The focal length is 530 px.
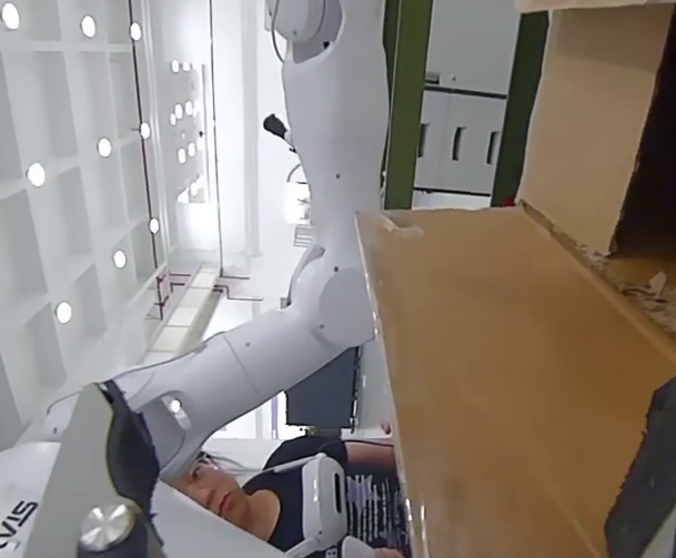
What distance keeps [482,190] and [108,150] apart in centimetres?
617.7

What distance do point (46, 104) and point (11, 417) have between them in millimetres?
3240

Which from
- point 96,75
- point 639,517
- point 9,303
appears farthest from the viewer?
point 96,75

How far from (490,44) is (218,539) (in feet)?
5.966

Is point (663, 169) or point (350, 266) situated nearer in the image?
point (663, 169)

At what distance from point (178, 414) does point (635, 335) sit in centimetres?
47.9

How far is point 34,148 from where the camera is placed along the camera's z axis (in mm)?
5898

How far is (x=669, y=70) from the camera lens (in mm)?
218

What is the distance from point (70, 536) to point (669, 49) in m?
0.262

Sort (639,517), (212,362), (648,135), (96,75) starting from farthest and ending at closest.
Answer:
(96,75)
(212,362)
(648,135)
(639,517)

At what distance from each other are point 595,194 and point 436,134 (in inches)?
72.26

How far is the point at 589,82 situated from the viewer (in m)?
0.278

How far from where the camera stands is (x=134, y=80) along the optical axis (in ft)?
25.152

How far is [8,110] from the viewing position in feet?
17.755

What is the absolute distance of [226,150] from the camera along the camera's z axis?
7.751 m

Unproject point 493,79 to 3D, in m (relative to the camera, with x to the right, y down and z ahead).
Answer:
(0.527, -0.691, 1.878)

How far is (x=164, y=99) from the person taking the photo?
775.0 cm

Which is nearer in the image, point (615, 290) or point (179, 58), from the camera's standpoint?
point (615, 290)

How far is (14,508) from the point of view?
32.2 cm

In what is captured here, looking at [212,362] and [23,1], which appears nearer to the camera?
[212,362]

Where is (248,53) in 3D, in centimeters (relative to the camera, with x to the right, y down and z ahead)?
(-118.5, -289.6, 747.9)

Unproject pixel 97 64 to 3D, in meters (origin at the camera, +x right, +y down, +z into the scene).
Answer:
(-2.859, -2.503, 6.937)

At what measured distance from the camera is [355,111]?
1.821ft
